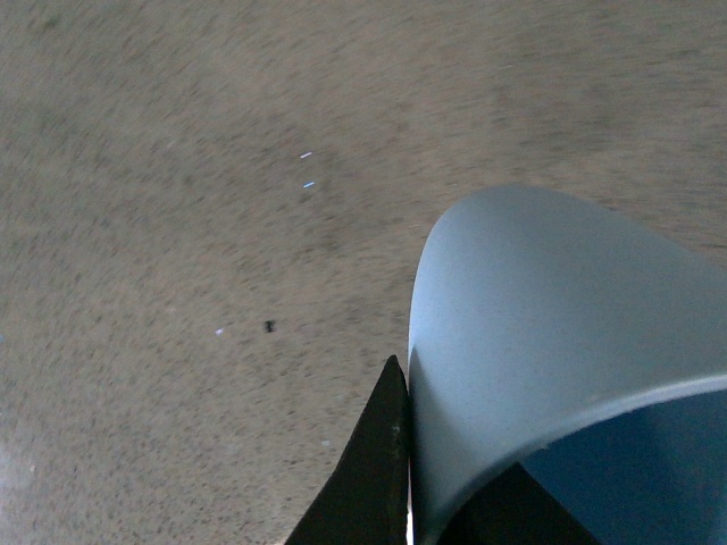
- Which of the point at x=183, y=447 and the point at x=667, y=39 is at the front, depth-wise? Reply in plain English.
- the point at x=667, y=39
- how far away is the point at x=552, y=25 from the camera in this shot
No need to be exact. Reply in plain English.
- Approximately 24 cm.
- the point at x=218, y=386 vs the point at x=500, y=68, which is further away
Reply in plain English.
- It would be the point at x=218, y=386.
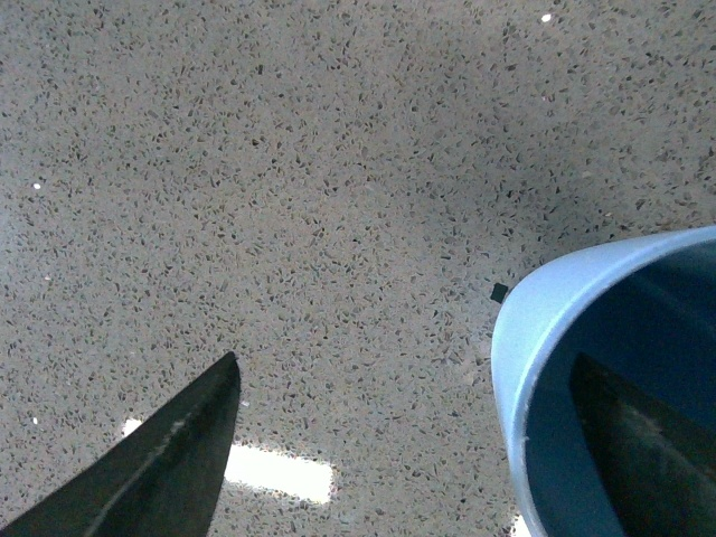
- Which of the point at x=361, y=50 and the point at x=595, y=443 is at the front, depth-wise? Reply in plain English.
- the point at x=595, y=443
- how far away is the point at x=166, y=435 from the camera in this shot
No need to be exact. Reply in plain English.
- Approximately 7 cm.
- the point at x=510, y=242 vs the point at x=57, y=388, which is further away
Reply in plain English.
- It would be the point at x=57, y=388.
